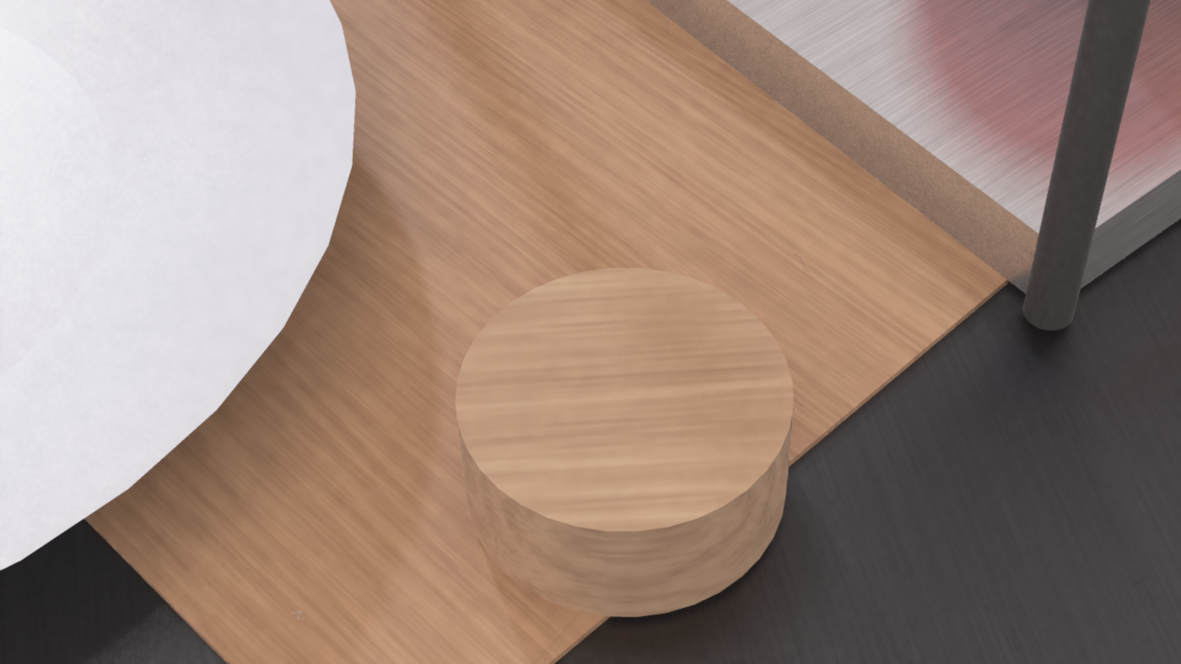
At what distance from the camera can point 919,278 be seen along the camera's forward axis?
0.335m

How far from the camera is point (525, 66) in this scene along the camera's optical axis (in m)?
0.371

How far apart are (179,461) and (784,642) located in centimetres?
9.8

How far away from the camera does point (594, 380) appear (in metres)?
0.294

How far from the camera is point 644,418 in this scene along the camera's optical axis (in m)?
0.290

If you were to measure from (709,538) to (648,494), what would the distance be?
1.1 cm

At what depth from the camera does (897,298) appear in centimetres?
33.2

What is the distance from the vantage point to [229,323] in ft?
1.014

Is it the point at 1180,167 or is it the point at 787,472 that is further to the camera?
the point at 1180,167

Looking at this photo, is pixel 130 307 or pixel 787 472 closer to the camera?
pixel 787 472

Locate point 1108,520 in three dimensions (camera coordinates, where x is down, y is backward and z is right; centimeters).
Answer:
(2.9, -30.4, 7.8)

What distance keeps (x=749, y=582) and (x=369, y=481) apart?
6.1 cm

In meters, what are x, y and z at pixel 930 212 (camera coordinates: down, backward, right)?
(-0.020, -0.342, 0.058)

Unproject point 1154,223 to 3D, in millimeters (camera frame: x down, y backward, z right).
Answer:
(-18, -336, 94)

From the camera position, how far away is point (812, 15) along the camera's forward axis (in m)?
0.357

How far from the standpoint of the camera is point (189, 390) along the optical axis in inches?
11.77

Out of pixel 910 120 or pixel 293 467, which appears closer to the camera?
pixel 293 467

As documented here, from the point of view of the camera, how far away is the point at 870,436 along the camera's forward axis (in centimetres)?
31.5

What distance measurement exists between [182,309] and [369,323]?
0.032 meters

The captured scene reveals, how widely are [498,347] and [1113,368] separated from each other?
0.331 ft

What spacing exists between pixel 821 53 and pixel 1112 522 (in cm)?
9.8
